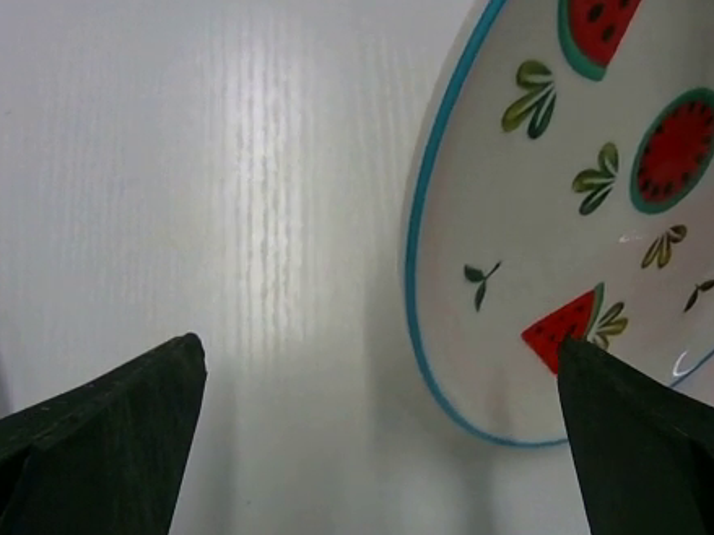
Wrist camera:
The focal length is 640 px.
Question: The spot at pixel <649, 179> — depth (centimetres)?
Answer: 18.8 centimetres

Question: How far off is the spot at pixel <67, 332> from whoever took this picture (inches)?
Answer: 9.0 inches

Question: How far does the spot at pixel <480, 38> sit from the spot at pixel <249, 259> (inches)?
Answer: 5.4 inches

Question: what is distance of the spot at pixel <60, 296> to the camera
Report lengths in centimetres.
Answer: 23.1 centimetres

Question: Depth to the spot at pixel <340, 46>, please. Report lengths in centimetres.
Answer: 25.7 centimetres

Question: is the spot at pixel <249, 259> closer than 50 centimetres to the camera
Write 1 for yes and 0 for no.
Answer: 1

